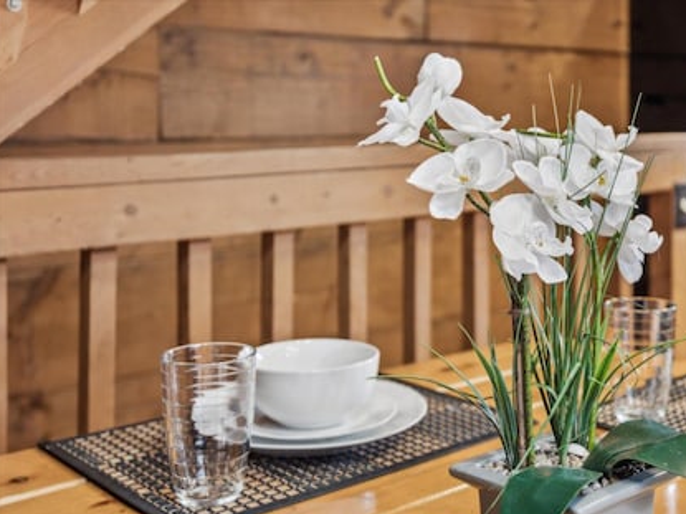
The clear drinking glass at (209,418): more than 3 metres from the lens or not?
No
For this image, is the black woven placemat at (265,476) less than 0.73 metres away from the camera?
No
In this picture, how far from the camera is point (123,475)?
1.64 metres
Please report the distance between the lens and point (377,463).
1.67 metres
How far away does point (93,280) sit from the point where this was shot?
2.12 metres
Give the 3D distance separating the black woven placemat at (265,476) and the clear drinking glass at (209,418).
0.10 metres
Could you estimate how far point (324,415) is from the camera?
1.71 metres
